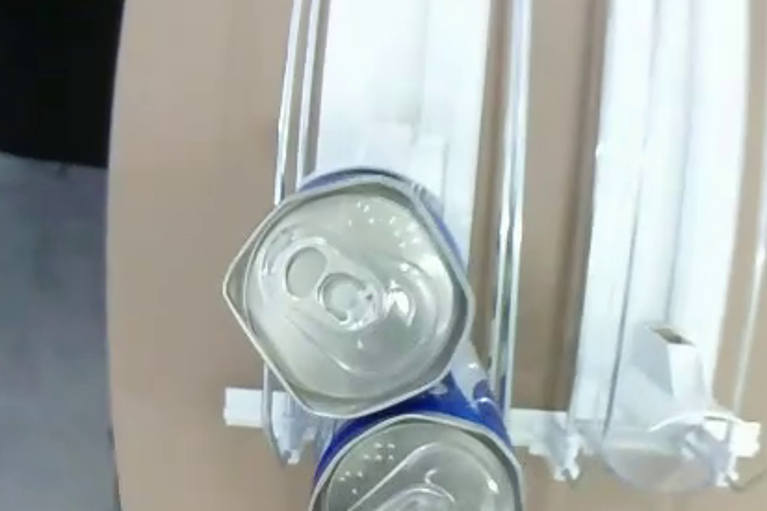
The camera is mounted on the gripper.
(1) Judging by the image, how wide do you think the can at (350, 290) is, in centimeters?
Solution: 4.9
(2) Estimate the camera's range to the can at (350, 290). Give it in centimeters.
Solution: 14.3
